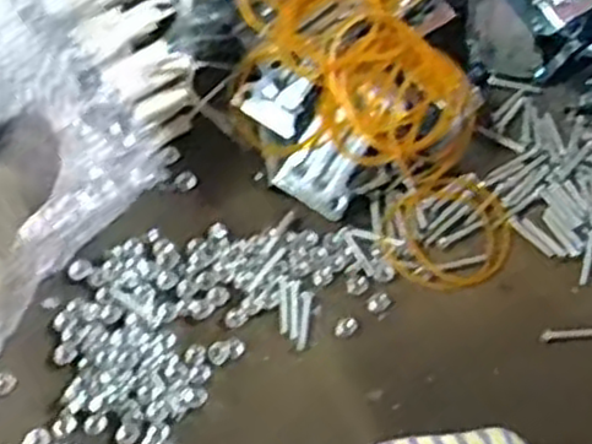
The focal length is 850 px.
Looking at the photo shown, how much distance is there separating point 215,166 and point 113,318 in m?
0.093

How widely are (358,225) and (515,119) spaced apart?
0.333 ft

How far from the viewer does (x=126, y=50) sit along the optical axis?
0.361 metres

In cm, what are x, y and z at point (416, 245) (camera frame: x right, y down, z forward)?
(5.6, 1.1, 39.5)

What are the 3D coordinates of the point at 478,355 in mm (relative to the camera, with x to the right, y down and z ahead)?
(82, 60, 375)

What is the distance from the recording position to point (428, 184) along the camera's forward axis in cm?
40.9

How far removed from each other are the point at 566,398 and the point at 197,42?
0.753 feet

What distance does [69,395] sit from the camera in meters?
0.368

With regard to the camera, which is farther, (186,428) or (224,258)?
(224,258)

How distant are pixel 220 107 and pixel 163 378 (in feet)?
0.458

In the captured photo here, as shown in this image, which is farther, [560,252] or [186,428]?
[560,252]

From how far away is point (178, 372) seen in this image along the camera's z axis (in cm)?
37.2

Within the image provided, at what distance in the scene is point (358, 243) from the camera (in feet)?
1.316

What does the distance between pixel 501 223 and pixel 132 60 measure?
0.182 metres

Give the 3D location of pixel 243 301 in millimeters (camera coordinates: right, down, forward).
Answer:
(-24, 36, 387)

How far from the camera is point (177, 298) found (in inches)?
15.37

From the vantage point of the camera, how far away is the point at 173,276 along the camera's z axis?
396 mm

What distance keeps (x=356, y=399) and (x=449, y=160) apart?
12.5 centimetres

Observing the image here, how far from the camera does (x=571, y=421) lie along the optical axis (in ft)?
1.180

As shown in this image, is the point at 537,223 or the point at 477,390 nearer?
the point at 477,390

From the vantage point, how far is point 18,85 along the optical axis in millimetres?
343
